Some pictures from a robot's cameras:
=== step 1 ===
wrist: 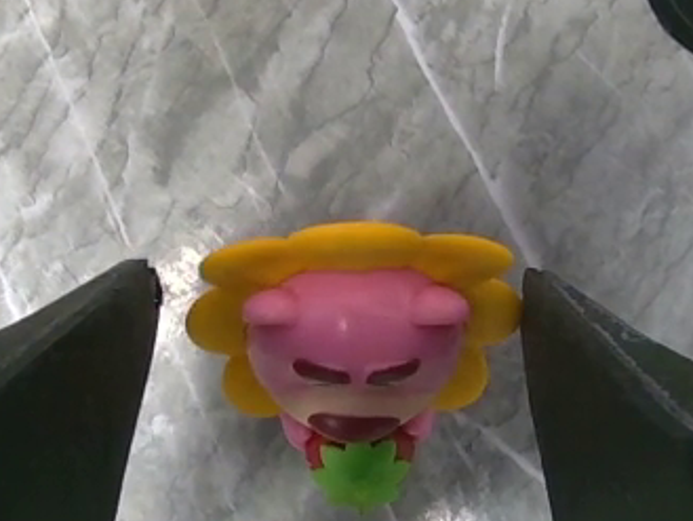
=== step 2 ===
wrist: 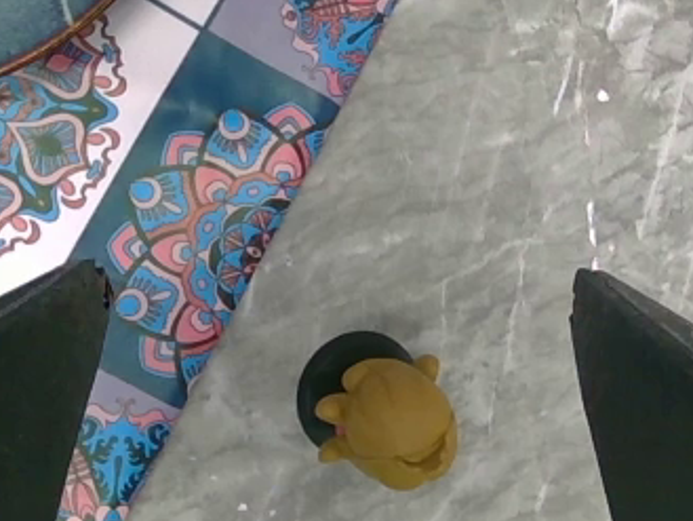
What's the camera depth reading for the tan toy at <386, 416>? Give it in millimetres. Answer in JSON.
{"answer_mm": 261}
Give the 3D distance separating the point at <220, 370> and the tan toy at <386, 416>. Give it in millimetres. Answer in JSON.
{"answer_mm": 68}
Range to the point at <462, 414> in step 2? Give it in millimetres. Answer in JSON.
{"answer_mm": 323}
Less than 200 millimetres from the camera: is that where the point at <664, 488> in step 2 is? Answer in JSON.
{"answer": true}
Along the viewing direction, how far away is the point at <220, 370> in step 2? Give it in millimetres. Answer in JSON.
{"answer_mm": 297}
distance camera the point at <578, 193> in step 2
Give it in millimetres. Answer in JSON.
{"answer_mm": 328}
